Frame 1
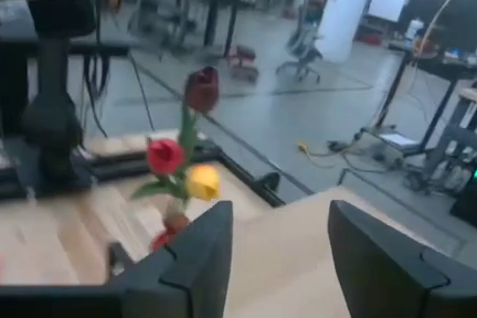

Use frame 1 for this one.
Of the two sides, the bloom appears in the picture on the left.
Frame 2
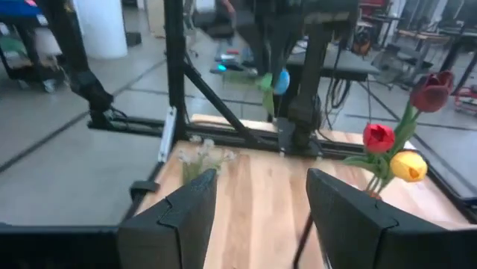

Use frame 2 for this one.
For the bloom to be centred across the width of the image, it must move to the left.
